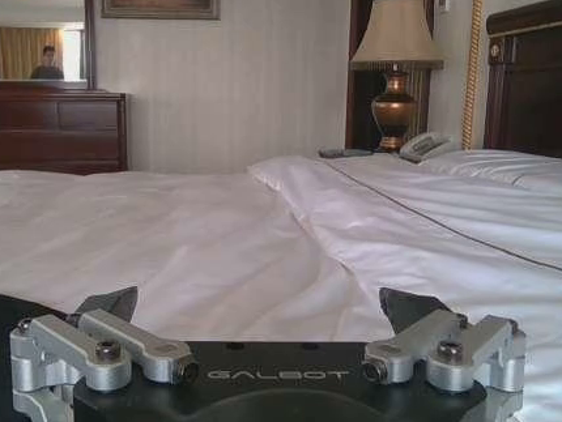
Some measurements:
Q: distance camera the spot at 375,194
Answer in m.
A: approx. 1.06 m
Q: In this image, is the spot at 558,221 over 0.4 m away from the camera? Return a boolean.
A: true
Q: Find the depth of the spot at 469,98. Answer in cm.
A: approx. 229 cm
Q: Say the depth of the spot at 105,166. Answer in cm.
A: approx. 305 cm
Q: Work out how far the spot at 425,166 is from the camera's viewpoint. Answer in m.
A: approx. 1.72 m
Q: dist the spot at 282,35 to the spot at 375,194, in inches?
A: approx. 111 in
